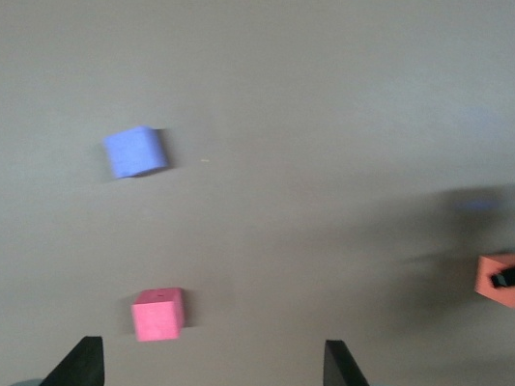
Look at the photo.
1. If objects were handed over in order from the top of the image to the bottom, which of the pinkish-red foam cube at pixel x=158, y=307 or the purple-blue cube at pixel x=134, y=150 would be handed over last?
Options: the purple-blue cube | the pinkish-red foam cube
the pinkish-red foam cube
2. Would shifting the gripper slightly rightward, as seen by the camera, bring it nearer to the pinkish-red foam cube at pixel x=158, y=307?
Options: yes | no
no
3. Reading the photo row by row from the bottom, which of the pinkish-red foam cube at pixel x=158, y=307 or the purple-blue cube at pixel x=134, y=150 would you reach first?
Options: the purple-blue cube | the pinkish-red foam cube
the pinkish-red foam cube
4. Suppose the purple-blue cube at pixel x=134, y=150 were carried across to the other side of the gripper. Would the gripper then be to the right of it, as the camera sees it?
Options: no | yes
no
